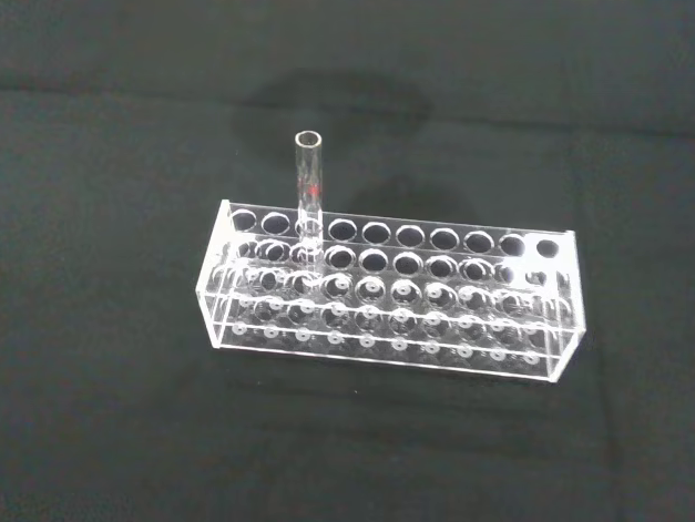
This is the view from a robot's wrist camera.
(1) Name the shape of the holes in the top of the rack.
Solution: Round
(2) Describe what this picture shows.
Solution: A clear rack with rows of round holes holds a single glass tube with a small red mark, all resting on a dark surface.
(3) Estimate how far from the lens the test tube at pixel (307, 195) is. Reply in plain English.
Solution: 44.3 cm or so.
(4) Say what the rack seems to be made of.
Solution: It seems to be made of clear plastic, such as acrylic.
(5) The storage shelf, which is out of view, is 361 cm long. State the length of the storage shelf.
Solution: 361 cm
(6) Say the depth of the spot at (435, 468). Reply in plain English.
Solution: The camera is 44.6 cm from the spot at (435, 468).
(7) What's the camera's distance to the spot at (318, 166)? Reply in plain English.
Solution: The depth is 42.8 cm.
